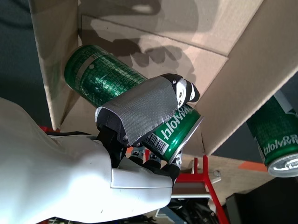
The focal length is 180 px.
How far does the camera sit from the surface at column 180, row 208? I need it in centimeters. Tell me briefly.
117.3 cm or so.
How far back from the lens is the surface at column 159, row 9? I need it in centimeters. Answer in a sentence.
The depth is 19.3 cm.
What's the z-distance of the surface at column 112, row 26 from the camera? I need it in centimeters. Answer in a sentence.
It's 20.6 cm away.
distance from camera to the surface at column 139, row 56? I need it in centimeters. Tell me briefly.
Estimated at 23.4 cm.
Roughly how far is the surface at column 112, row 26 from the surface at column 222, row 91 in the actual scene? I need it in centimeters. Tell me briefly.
Roughly 15.3 cm.
